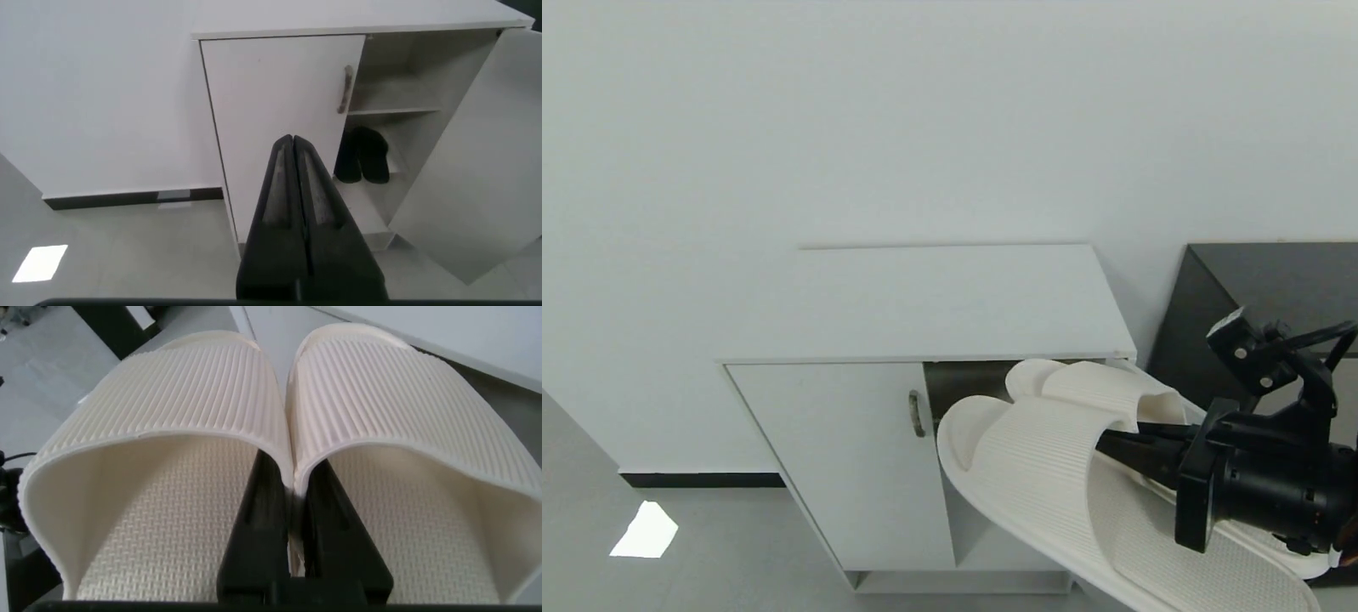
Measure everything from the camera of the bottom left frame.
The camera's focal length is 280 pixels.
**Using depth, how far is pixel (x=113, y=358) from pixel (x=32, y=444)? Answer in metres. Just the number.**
0.761

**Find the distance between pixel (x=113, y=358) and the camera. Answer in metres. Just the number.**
1.925

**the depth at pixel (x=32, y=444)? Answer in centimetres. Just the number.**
156.4

